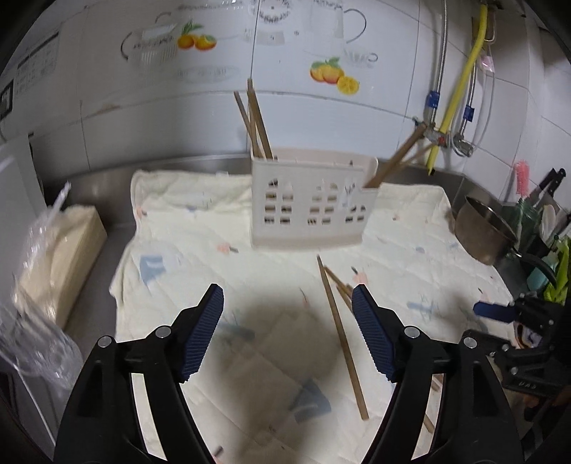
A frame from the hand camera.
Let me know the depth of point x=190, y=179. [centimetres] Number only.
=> 32.4
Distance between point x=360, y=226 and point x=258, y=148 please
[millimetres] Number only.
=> 203
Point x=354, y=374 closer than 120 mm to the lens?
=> no
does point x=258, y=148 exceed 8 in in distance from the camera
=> yes
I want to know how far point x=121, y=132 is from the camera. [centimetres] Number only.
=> 27.9
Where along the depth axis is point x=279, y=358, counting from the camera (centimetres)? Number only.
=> 20.4
